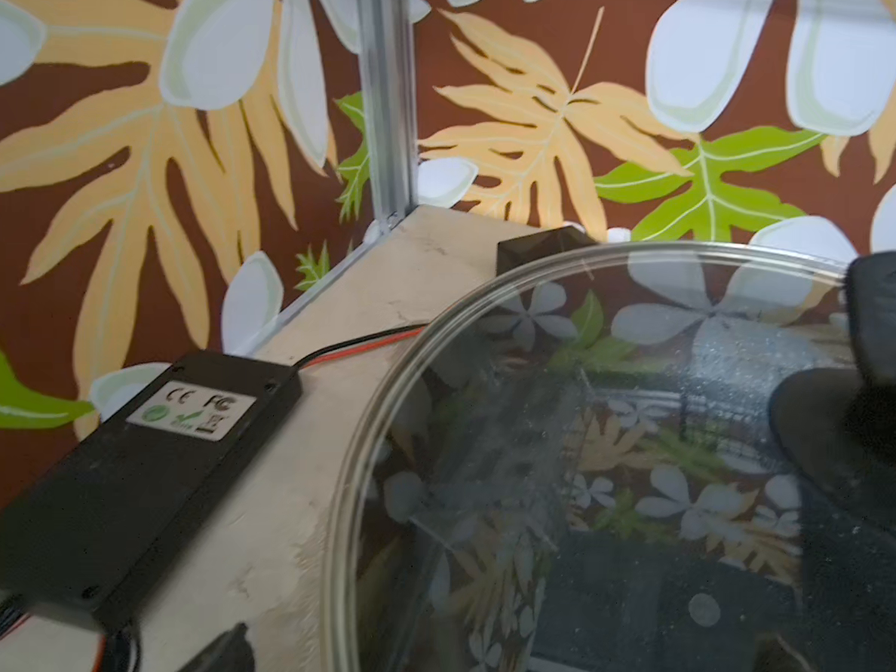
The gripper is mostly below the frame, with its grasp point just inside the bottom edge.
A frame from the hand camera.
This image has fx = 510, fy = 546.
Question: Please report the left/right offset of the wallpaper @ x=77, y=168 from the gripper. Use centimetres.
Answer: 21.7 cm to the left

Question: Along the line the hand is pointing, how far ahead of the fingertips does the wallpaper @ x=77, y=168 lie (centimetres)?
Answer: ~20.9 cm

